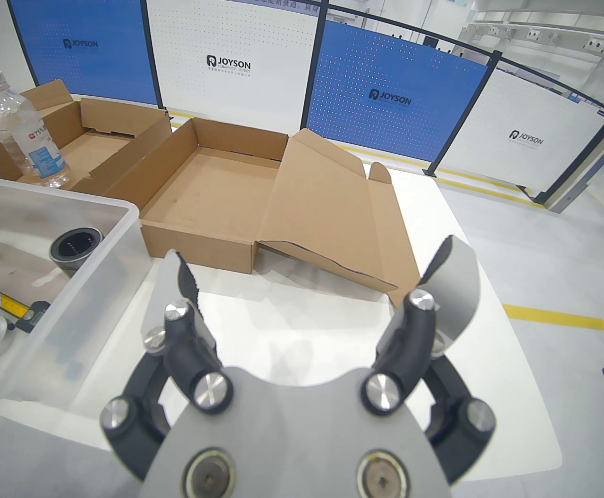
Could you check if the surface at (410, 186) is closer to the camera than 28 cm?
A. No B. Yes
A

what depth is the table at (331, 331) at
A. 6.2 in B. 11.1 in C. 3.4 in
B

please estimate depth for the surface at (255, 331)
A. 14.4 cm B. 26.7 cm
B

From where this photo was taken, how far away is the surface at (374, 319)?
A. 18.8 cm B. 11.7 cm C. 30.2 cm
C

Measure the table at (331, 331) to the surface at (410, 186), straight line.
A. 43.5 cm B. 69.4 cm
A

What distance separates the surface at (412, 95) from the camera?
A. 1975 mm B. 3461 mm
A

